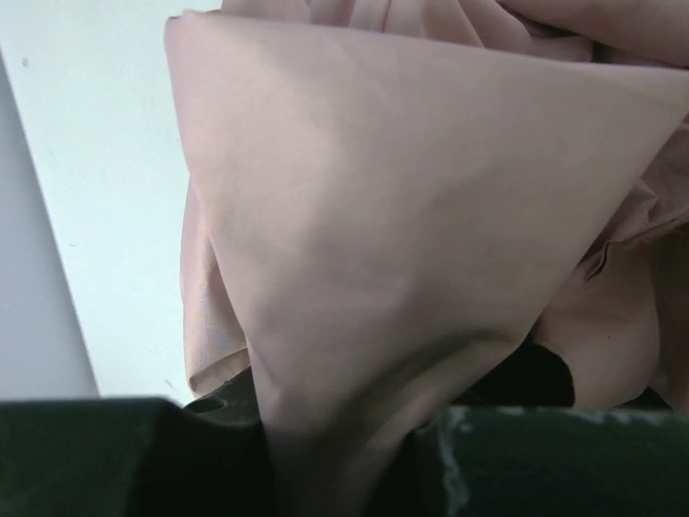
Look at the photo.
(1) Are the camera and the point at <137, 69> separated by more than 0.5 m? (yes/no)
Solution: no
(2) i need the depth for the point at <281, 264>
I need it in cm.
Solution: about 7.6 cm
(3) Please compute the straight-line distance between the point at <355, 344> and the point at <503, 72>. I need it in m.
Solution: about 0.046 m
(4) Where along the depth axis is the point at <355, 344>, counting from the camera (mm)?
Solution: about 71 mm
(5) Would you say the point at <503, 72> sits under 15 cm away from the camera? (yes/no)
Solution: yes
